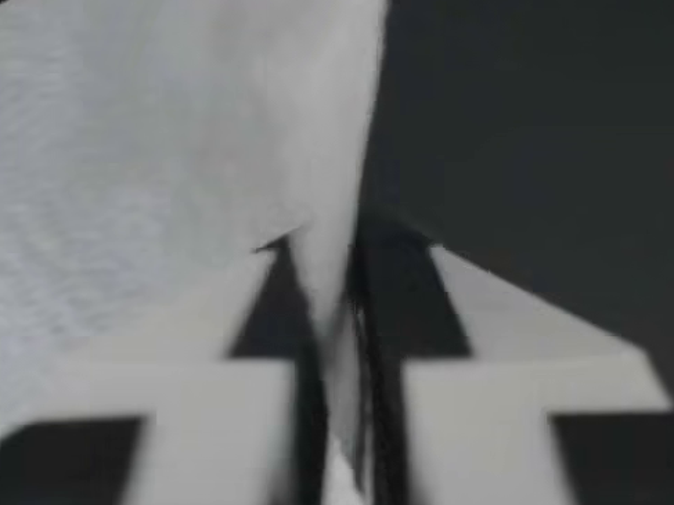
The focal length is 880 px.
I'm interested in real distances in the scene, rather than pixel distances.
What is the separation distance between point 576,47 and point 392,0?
50 millimetres

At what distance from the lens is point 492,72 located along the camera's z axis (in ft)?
0.72

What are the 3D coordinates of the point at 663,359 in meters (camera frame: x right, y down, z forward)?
(0.081, 0.026, 0.217)

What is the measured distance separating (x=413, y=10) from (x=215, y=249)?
7.9cm

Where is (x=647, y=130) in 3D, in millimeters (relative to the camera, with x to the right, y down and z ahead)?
(80, -32, 226)

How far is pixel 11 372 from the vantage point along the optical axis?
0.18 metres

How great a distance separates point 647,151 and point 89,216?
13.9 cm

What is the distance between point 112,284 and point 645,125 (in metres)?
0.14

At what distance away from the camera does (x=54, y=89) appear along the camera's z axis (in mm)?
190

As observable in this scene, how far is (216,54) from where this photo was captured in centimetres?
19.7

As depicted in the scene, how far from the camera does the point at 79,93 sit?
0.19 metres

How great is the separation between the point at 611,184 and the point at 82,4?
0.13m

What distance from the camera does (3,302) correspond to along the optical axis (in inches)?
7.09

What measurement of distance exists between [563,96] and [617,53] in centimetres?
2.1

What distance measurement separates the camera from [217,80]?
19.6 centimetres

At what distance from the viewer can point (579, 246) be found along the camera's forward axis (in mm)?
216

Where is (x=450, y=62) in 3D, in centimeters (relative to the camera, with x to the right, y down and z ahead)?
(2.8, -4.7, 21.6)

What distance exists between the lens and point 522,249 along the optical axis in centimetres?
21.3
